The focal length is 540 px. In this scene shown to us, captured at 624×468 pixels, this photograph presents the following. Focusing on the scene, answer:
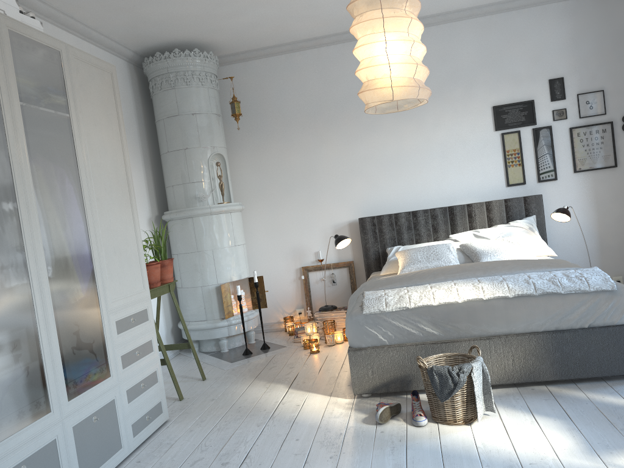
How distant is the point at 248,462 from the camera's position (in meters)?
2.61

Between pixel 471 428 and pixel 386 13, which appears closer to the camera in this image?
pixel 386 13

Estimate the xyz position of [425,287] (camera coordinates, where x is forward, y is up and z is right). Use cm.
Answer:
(337, -27, 70)

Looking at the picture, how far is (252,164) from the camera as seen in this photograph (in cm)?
549

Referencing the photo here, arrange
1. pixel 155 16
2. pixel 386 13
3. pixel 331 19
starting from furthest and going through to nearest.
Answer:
pixel 331 19 > pixel 155 16 > pixel 386 13

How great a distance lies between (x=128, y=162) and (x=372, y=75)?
5.35 ft

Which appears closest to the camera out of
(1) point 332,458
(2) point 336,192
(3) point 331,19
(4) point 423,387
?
(1) point 332,458

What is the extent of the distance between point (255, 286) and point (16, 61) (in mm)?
2519

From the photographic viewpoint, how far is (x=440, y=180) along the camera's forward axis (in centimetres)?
519

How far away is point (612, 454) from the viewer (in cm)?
223

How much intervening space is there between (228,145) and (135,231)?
8.18ft

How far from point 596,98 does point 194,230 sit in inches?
150

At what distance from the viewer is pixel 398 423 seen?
111 inches

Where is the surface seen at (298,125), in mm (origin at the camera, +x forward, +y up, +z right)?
(5386, 1183, -137)

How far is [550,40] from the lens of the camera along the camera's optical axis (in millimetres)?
4926

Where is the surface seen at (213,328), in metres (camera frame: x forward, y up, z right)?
(4.86, -0.76, -0.88)

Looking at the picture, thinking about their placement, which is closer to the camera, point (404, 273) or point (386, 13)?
point (386, 13)

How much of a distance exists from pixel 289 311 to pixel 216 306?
92cm

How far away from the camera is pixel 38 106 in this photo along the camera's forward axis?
12.0 feet

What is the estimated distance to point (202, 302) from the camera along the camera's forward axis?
488 centimetres

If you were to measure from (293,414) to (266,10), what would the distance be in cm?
313

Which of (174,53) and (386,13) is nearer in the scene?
(386,13)

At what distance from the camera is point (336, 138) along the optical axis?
533cm
